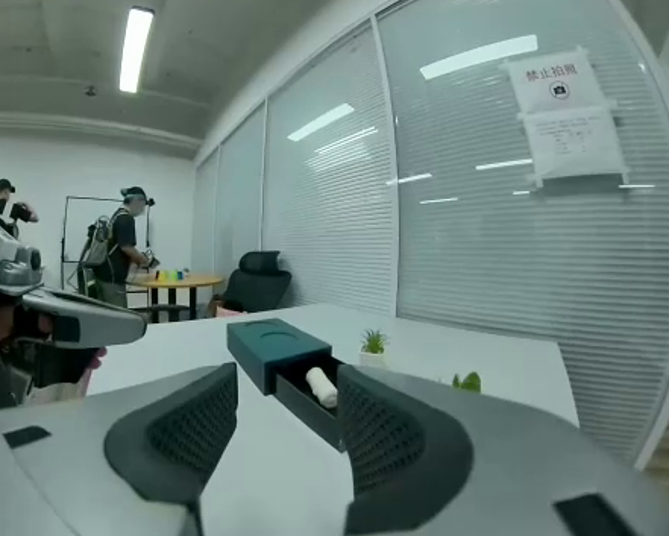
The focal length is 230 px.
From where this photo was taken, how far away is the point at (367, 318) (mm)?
Close to 971 mm.
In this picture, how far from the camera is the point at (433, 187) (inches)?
Somewhere near 35.4 in.
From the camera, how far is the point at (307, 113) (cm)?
It's 137.4 cm away.
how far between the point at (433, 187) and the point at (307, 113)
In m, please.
Approximately 1.044 m.
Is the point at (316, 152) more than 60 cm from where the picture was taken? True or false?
True.
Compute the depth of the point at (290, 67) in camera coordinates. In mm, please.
Roughly 1465 mm from the viewpoint.
